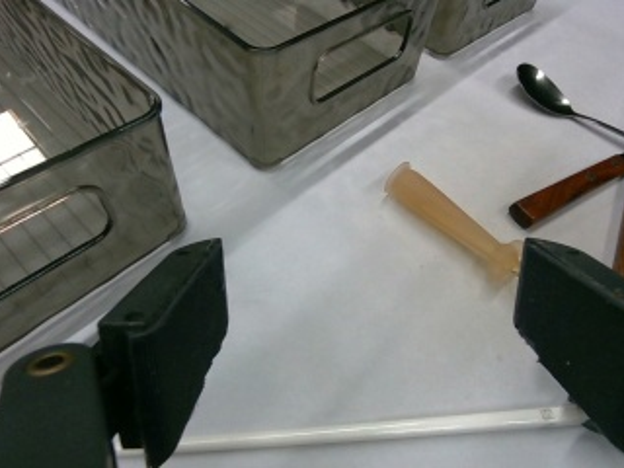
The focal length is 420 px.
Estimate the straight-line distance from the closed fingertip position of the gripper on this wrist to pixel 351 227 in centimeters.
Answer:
11.5

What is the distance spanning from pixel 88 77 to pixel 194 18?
56 millimetres

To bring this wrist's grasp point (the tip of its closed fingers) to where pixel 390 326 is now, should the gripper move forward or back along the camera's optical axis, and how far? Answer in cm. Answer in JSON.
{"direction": "forward", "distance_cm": 8.3}

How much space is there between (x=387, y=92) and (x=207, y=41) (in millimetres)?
132

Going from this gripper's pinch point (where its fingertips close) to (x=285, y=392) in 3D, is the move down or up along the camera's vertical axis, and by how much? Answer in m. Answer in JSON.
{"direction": "down", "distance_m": 0.058}

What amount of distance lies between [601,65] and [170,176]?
360mm

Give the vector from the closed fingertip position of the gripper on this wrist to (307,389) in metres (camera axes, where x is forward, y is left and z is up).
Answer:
(0.065, 0.019, -0.058)

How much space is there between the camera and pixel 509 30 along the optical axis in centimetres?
35.7

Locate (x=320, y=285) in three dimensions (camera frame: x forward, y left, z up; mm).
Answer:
(206, -5, -25)

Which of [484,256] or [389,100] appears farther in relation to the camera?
[389,100]

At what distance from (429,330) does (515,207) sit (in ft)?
0.302

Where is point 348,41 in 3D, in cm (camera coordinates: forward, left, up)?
(21.8, -1.9, 9.9)

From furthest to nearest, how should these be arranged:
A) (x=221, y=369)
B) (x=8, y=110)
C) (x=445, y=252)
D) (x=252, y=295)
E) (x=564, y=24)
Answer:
(x=564, y=24) > (x=8, y=110) > (x=445, y=252) > (x=252, y=295) > (x=221, y=369)

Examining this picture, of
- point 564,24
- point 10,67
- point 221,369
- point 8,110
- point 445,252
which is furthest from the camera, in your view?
point 564,24

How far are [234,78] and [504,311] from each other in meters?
0.174

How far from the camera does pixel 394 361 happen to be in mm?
187

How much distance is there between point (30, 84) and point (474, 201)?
0.922 feet

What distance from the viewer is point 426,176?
25.3cm

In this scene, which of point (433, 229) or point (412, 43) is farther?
point (412, 43)

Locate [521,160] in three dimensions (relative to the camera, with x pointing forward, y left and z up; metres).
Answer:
(0.266, -0.136, 0.047)

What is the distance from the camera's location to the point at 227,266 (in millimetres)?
210

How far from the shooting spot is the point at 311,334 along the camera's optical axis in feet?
0.630

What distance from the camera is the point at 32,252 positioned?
20.5cm

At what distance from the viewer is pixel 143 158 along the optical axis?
0.548 ft

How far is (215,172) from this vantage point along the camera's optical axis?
24.4 cm

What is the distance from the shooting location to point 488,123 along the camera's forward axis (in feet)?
0.933
